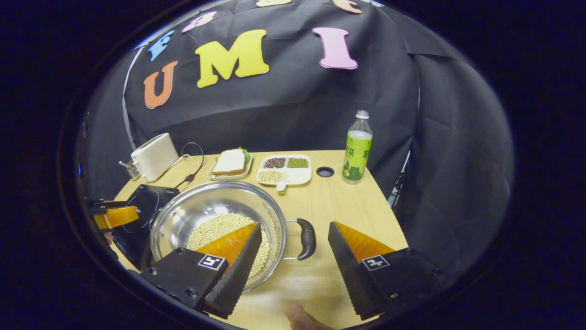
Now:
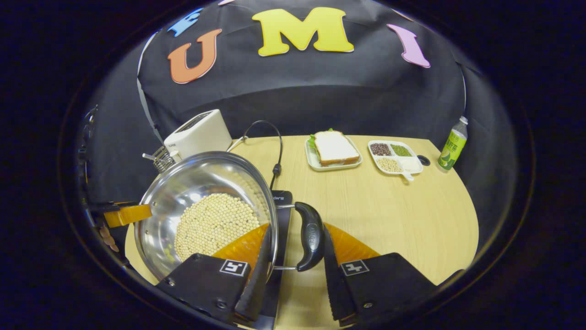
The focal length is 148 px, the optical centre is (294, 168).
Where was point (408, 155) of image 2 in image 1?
[302, 167]
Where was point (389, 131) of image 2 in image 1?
[314, 145]
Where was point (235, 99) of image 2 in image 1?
[182, 124]
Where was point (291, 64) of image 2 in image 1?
[219, 93]
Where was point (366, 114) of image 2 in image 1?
[285, 131]
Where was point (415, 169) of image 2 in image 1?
[300, 180]
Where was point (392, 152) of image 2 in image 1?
[285, 165]
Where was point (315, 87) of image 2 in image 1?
[236, 111]
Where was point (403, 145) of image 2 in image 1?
[305, 158]
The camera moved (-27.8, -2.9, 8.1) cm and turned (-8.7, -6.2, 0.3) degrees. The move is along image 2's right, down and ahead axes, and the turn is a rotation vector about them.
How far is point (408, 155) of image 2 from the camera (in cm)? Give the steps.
Same point in image 1: (302, 167)
Lens distortion: too large to triangulate
Depth by eye: about 35.5 cm
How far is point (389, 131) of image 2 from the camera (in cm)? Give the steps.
Same point in image 1: (314, 145)
Lens distortion: too large to triangulate
Depth by eye: about 57.0 cm
